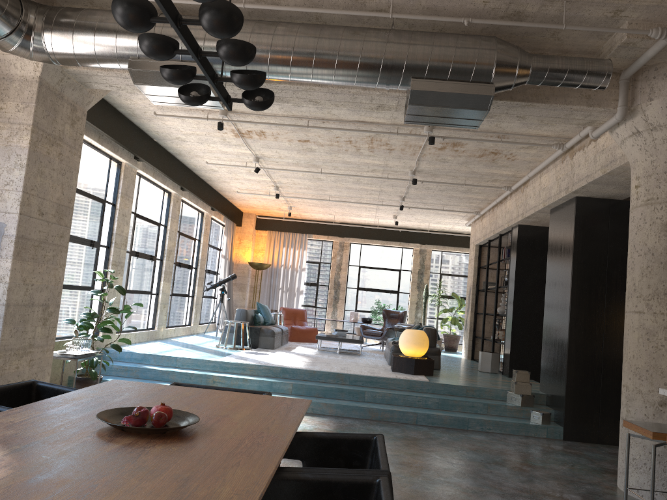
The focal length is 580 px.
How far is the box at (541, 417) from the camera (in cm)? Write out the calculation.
Endpoints: (530, 417), (550, 419)
Physical size ≈ 25.2 cm
Size in the image = sqrt((550 - 530)^2 + (419 - 417)^2) = 20 px
Distance = focal length * physical size / size in the image = 580 * 25.2 / 20 = 730.8 cm
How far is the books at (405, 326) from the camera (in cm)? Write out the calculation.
Endpoints: (393, 326), (414, 325)
Physical size ≈ 43.2 cm
Size in the image = sqrt((414 - 393)^2 + (326 - 325)^2) = 21 px
Distance = focal length * physical size / size in the image = 580 * 43.2 / 21 = 1193.1 cm
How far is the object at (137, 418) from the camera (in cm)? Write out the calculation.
Endpoints: (123, 418), (148, 418)
Physical size ≈ 10.9 cm
Size in the image = 148 - 123 = 25 px
Distance = focal length * physical size / size in the image = 580 * 10.9 / 25 = 252.9 cm
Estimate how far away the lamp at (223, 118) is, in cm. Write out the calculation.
Endpoints: (224, 109), (221, 130)
Physical size ≈ 26.9 cm
Size in the image = sqrt((224 - 221)^2 + (130 - 109)^2) = 21 px
Distance = focal length * physical size / size in the image = 580 * 26.9 / 21 = 743.0 cm
